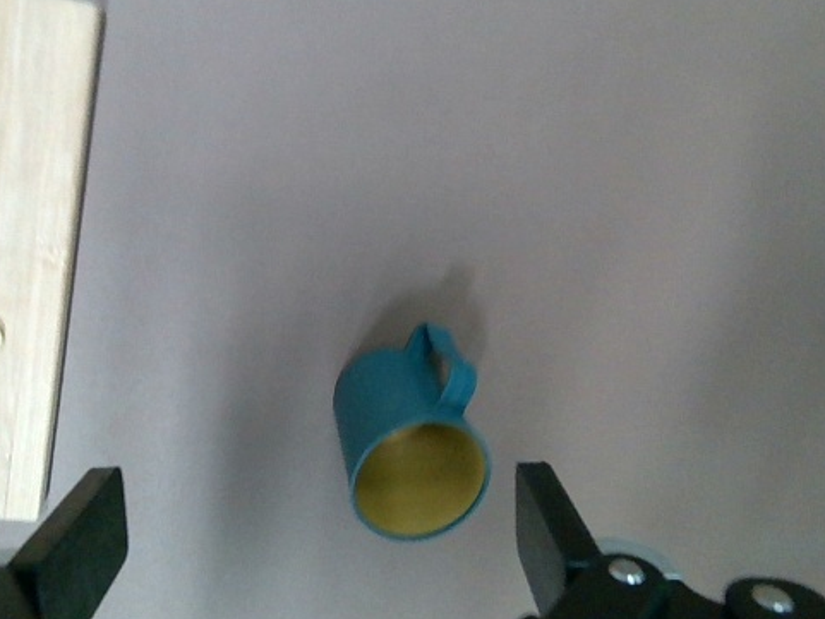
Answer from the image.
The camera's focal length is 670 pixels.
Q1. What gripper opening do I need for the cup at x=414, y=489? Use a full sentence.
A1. The true width of the cup at x=414, y=489 is 7.4 cm.

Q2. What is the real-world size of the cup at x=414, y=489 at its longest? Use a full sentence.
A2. The object referred to as the cup at x=414, y=489 is roughly 11.1 cm long.

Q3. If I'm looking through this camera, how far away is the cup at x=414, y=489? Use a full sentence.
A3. In this image, the depth of the cup at x=414, y=489 is roughly 40.4 cm.

